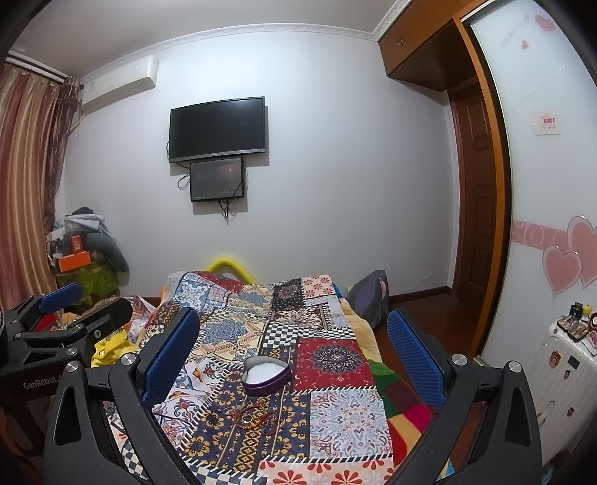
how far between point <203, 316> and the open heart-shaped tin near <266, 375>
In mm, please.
442
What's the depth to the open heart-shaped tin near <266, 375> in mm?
409
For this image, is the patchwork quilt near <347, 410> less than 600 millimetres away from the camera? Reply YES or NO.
YES.
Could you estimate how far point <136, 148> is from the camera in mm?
1439
